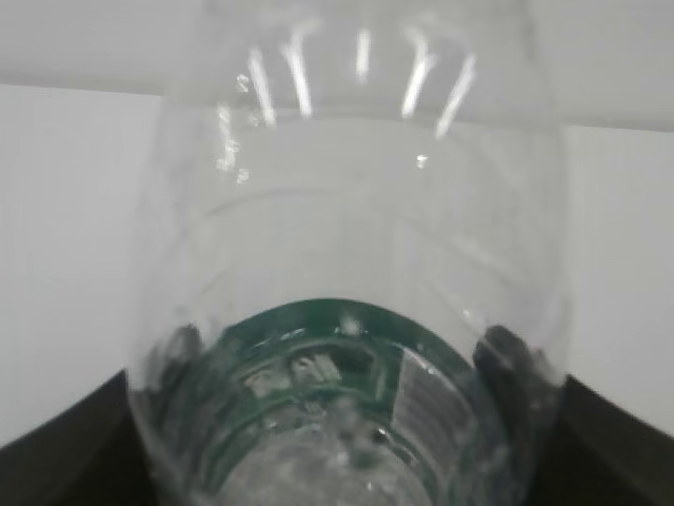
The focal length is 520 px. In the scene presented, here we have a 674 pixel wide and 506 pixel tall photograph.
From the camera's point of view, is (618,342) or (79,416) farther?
(618,342)

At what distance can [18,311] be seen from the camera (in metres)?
0.213

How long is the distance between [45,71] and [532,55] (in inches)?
14.17

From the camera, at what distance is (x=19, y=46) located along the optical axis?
1.262 feet

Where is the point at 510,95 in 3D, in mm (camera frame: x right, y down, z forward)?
(125, -101, 380)

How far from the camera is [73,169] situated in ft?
0.988

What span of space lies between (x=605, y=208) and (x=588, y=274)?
0.066m

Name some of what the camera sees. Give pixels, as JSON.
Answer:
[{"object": "clear ribbed bottle", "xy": [354, 315]}]

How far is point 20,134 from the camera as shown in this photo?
0.331 m

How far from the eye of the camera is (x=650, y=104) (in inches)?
15.19

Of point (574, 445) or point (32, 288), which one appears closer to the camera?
point (574, 445)

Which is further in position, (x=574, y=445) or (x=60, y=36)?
(x=60, y=36)

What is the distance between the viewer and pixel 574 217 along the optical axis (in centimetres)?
28.3

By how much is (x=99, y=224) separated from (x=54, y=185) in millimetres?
50

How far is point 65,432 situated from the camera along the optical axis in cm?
7.6

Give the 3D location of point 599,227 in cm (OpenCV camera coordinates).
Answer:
(13.8, -0.4, 27.6)

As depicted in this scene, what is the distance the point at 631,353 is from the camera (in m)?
0.207

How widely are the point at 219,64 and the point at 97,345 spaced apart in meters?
0.243
